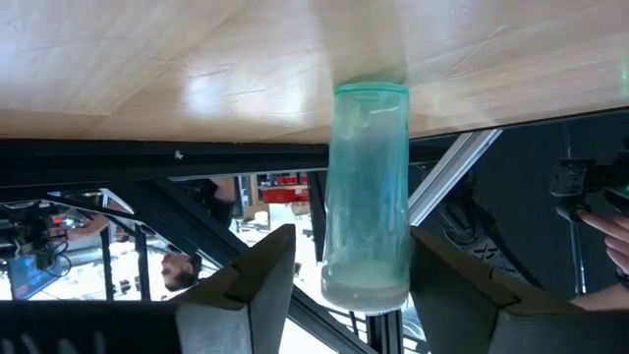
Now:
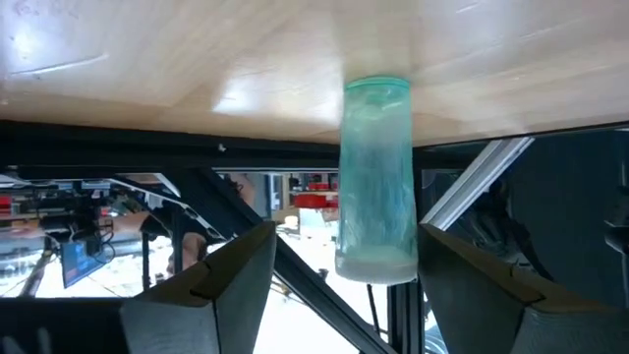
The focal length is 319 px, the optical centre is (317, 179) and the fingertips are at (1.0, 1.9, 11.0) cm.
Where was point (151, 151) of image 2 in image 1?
[92, 165]
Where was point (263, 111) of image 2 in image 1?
[226, 115]
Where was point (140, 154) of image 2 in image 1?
[78, 169]
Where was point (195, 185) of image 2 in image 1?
[149, 199]
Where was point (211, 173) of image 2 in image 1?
[168, 184]
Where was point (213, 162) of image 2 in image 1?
[171, 172]
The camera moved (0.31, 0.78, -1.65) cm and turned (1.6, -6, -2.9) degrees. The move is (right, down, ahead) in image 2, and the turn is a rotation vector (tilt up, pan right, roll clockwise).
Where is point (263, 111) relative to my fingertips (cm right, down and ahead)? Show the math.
Match in image 1: (226, 115)
Lens distortion: small
Corrected for the turn = (226, 115) rotated by (-1.6, 6, 2.9) degrees = (265, 122)
Parallax in y = 122 - 111 = 11 px
Pixels from centre = 122 - 179 = -57 px
Depth = (focal length * move down - pixels from centre * move ahead) / parallax = (319 * 0.78 - (-57) * (-1.65)) / 11 = (248.82 - 94.05) / 11 = 154.77 / 11 = 14.1 cm
Right of the camera = (x - centre x) * depth / focal length = (263 - 317) * 14.1 / 319 = -2.4 cm
Down from the camera = (y - centre y) * depth / focal length = (111 - 179) * 14.1 / 319 = -3.0 cm
Offset = (right, down, depth) - fingertips = (-2.4, -3.0, 14.1) - (1.0, 1.9, 11.0) = (-3.4, -4.9, 3.1) cm
Between the fingers? no
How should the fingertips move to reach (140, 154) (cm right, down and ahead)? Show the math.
Match in image 1: (78, 169)
Lens distortion: small
Corrected for the turn = (78, 169) rotated by (-1.6, 6, 2.9) degrees = (127, 168)
Parallax in y = 168 - 154 = 14 px
Pixels from centre = 168 - 179 = -11 px
Depth = (focal length * move down - pixels from centre * move ahead) / parallax = (319 * 0.78 - (-11) * (-1.65)) / 14 = (248.82 - 18.15) / 14 = 230.67 / 14 = 16.5 cm
Right of the camera = (x - centre x) * depth / focal length = (140 - 317) * 16.5 / 319 = -9.2 cm
Down from the camera = (y - centre y) * depth / focal length = (154 - 179) * 16.5 / 319 = -1.3 cm
Offset = (right, down, depth) - fingertips = (-9.2, -1.3, 16.5) - (1.0, 1.9, 11.0) = (-10.2, -3.2, 5.5) cm
Between the fingers? no
